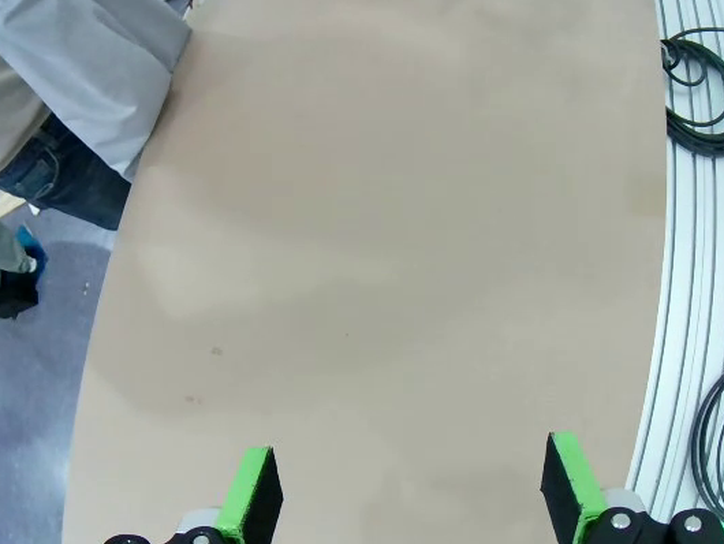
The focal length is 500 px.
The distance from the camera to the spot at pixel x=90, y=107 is 499 millimetres.
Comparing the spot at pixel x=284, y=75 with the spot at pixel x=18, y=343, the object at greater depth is the spot at pixel x=18, y=343.
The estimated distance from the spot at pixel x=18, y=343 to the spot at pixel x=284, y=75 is 1850 millimetres.
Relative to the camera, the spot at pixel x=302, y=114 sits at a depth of 516 millimetres.
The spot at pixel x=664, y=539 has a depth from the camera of 79 millimetres.
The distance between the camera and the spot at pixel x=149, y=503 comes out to 462 millimetres.
